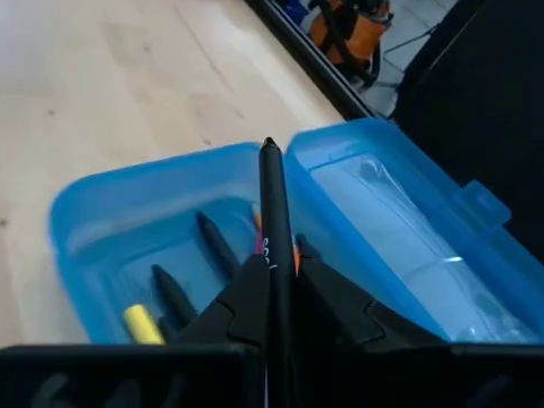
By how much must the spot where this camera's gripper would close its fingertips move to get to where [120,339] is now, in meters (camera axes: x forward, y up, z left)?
(0.043, -0.039, 0.067)

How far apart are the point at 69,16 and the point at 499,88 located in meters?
2.014

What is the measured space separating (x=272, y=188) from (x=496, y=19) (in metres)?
2.345

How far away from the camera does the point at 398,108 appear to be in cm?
248.9

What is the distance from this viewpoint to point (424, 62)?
2.462m

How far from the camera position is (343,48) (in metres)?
2.290

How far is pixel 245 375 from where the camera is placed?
3.5cm

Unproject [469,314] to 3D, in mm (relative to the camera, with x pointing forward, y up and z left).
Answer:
(263, -76, -136)

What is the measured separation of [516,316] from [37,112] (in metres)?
0.341

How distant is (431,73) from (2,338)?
2.540 meters

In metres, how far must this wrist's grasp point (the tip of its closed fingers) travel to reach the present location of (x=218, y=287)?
0.088

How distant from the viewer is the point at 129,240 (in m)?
0.181

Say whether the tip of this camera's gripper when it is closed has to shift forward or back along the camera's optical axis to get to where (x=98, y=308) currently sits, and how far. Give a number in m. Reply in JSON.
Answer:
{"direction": "forward", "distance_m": 0.045}

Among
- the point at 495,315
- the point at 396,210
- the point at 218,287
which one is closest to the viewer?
the point at 218,287

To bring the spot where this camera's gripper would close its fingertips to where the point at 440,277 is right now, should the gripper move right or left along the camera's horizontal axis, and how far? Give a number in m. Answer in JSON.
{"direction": "right", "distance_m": 0.120}

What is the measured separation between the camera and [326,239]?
8.42 inches

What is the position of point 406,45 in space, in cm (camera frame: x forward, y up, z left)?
(339.9, 141.9, -119.7)

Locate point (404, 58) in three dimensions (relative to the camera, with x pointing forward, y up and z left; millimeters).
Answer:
(3218, 1237, -1114)

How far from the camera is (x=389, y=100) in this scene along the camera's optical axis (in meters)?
2.674

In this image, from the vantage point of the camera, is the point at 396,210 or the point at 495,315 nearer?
the point at 495,315

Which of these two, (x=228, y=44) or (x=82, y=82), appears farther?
(x=228, y=44)

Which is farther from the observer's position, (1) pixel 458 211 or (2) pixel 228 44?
(2) pixel 228 44

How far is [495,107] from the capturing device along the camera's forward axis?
1815mm

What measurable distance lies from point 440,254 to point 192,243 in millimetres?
197

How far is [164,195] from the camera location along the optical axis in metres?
0.195

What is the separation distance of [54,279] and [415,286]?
0.220m

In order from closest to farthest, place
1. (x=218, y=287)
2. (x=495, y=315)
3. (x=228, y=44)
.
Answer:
(x=218, y=287) → (x=495, y=315) → (x=228, y=44)
